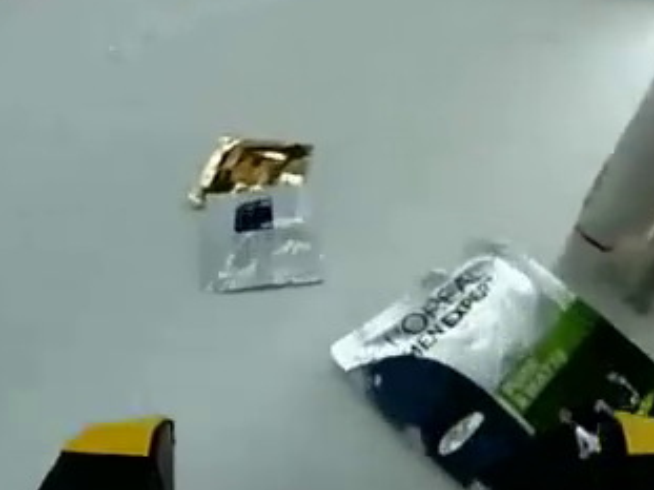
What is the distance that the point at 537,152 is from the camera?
28.4 cm

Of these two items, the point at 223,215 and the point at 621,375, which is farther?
the point at 223,215

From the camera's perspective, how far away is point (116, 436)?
0.09m

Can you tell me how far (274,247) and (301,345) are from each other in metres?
0.06

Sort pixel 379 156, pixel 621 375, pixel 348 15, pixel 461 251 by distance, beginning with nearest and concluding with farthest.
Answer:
pixel 621 375 < pixel 461 251 < pixel 379 156 < pixel 348 15

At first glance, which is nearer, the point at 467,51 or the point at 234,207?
the point at 234,207

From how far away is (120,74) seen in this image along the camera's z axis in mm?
357

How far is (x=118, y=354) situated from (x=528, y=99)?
0.34 m

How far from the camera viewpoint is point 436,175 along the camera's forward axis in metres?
0.27

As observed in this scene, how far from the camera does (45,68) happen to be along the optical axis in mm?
381

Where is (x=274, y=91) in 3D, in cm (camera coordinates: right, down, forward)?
(-4.3, -11.7, 32.8)

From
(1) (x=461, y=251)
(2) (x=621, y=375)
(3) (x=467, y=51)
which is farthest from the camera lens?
(3) (x=467, y=51)

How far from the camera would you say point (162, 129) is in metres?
0.30

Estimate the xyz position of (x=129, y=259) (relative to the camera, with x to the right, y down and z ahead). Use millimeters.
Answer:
(-113, 9, 236)

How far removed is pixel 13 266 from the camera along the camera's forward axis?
0.23 m

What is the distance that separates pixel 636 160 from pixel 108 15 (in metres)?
0.56

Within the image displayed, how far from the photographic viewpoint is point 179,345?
0.20 metres

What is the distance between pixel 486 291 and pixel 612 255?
7.0cm

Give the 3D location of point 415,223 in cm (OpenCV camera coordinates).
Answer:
(4.9, -1.2, 24.6)

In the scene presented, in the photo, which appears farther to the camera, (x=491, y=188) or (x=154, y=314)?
(x=491, y=188)

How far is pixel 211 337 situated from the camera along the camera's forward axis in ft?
0.68

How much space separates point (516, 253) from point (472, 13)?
0.33 meters

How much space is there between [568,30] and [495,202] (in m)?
0.33
